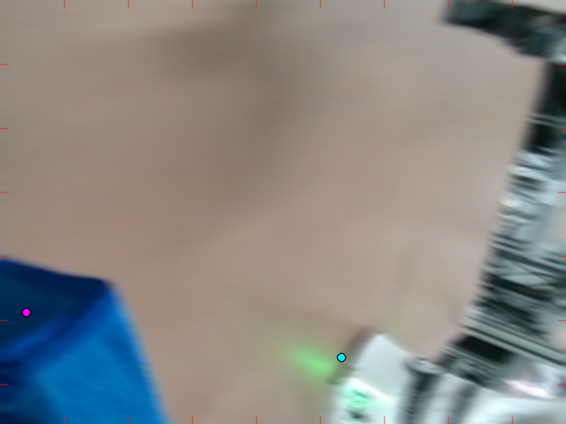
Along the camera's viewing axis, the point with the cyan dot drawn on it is 114.5 cm out.
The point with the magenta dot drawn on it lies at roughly 15.8 cm from the camera.
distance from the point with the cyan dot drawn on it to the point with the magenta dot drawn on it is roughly 102.5 cm
